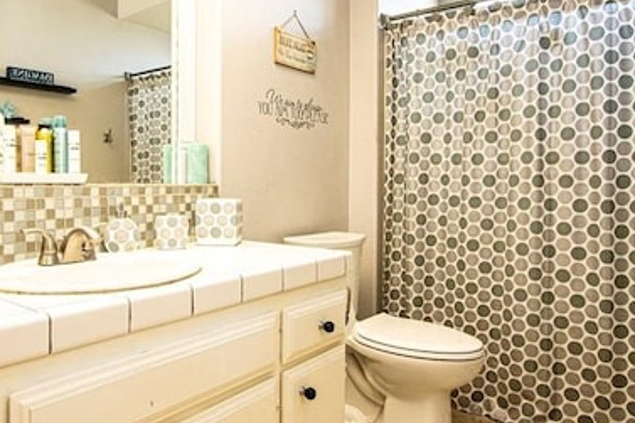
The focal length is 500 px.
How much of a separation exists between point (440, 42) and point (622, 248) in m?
1.17

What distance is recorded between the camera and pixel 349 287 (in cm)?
211

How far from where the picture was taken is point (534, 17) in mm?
2266

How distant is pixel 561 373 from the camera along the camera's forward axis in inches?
88.2

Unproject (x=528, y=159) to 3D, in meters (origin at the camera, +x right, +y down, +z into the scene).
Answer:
(0.89, -0.22, 2.29)

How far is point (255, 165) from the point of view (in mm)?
1949

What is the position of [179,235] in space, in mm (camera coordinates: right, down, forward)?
(-439, 75, 1519)

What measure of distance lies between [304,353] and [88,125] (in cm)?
94

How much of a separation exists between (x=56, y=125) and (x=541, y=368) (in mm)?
2134

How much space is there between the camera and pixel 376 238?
2.56m

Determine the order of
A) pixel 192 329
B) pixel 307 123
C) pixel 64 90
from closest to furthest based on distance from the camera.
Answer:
pixel 192 329 → pixel 64 90 → pixel 307 123

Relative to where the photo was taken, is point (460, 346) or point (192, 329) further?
point (460, 346)

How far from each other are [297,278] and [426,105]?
1.50 meters

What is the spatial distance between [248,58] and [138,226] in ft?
2.63

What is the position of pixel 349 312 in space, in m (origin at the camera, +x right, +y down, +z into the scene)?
(0.12, 0.42, 2.09)

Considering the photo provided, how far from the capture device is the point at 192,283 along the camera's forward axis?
0.99m

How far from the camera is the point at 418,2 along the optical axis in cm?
297

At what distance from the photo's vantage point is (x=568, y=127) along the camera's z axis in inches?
87.4

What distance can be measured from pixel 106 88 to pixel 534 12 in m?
1.80

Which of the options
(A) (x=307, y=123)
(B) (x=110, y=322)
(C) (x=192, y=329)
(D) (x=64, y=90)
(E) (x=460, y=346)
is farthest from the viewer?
(A) (x=307, y=123)

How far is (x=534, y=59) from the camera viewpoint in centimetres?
227

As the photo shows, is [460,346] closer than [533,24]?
Yes

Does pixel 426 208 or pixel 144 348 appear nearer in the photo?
pixel 144 348
